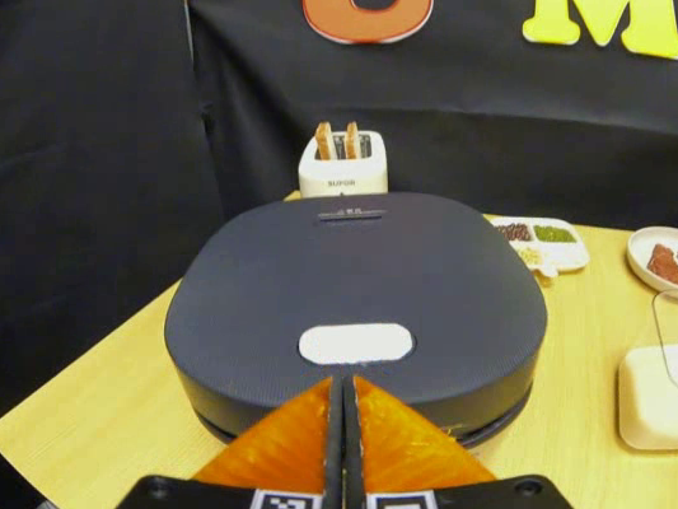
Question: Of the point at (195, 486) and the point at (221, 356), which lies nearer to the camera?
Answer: Measured from the camera, the closer of the point at (195, 486) and the point at (221, 356) is the point at (195, 486).

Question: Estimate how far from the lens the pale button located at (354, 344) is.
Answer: The pale button located at (354, 344) lies at roughly 0.180 meters from the camera.

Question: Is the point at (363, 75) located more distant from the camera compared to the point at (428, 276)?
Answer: yes

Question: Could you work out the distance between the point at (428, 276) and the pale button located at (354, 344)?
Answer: The pale button located at (354, 344) lies at a distance from the point at (428, 276) of about 0.066 meters.

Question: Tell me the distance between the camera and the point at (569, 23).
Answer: Relative to the camera, the point at (569, 23) sits at a depth of 0.524 meters.

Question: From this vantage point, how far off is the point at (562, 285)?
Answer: In this image, the depth of the point at (562, 285) is roughly 0.477 meters.

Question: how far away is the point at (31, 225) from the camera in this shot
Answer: The estimated depth of the point at (31, 225) from the camera is 0.666 meters.

